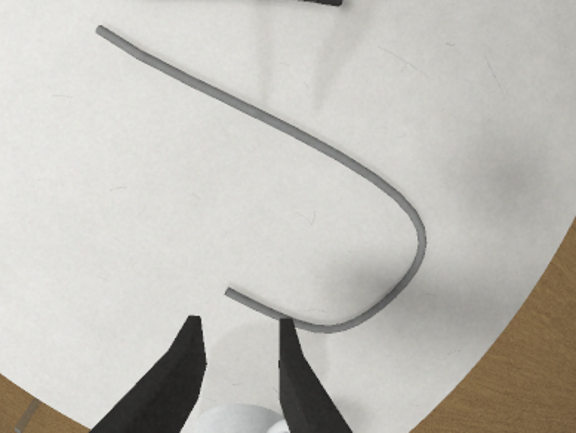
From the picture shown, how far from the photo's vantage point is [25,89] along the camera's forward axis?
0.510ft

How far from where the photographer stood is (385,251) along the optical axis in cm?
20.1

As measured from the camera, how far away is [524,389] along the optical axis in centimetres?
152.5

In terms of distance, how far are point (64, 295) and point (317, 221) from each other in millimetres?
184

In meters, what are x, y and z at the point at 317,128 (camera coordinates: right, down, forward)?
(0.016, -0.048, 0.177)

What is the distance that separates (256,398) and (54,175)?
0.699ft

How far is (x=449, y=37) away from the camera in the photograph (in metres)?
0.165

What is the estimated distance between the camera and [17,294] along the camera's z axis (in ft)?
0.643

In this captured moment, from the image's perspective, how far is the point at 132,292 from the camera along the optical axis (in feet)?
0.654

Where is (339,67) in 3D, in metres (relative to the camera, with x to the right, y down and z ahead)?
(0.028, -0.080, 0.168)

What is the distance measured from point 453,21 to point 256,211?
16.6 cm

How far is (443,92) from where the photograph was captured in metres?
0.175

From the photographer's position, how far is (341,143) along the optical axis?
18.0cm

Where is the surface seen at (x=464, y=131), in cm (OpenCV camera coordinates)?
(10.8, -5.1, 18.2)

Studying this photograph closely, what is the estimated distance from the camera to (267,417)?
22.7 centimetres
